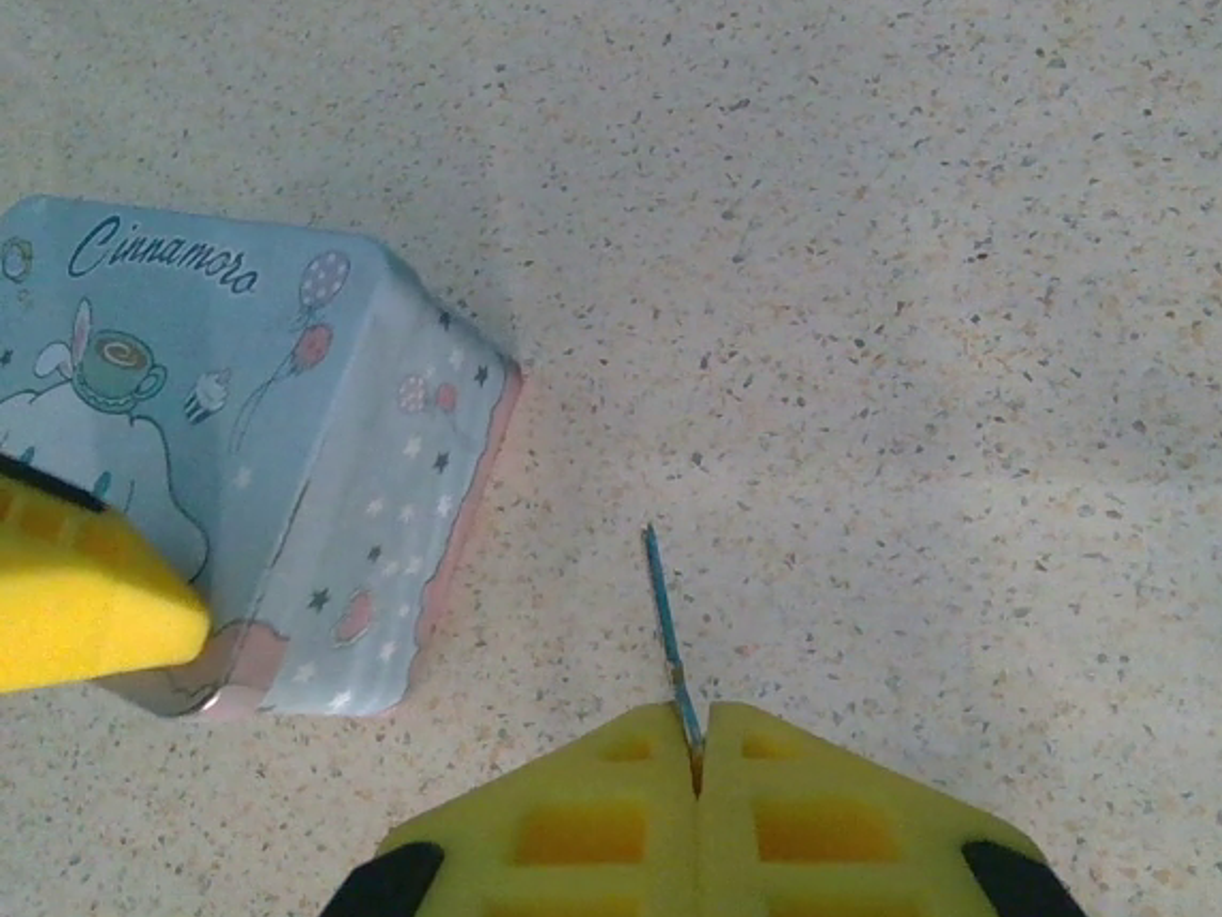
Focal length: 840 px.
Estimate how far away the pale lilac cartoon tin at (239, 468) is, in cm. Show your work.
Real span ≈ 13.1 cm
Opposite edges: (209, 715), (269, 225)
Span in pixels = √((269 − 209)² + (715 − 225)²) = 494 px
Depth = focal length × real span ÷ span in pixels = 840 × 13.1 ÷ 494 = 22.3 cm
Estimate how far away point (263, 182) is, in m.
0.36
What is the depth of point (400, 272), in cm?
22.1
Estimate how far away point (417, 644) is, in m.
0.26
